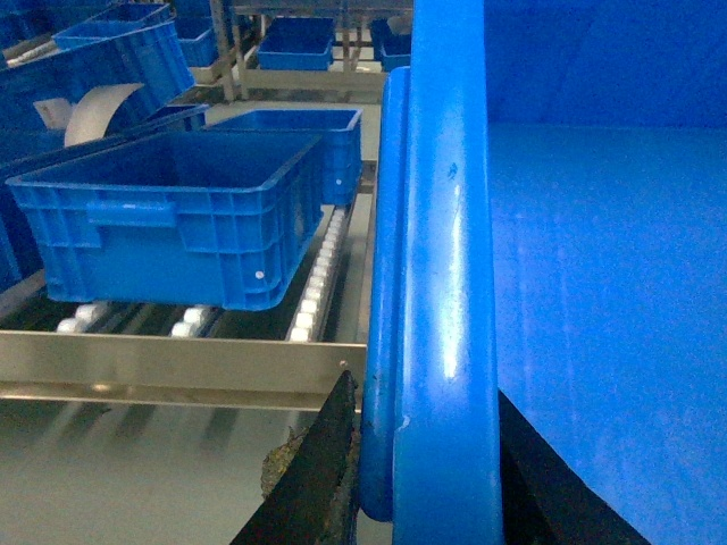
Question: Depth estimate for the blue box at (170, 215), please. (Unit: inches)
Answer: Approximately 21.0 inches.

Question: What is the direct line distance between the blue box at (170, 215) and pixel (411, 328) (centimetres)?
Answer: Approximately 52.3 centimetres.

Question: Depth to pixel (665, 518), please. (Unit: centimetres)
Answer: Approximately 19.7 centimetres.

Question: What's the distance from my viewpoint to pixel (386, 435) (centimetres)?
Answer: Approximately 7.5 centimetres.

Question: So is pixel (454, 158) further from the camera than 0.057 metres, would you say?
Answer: Yes.

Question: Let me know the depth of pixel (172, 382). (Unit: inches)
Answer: Approximately 21.8 inches.

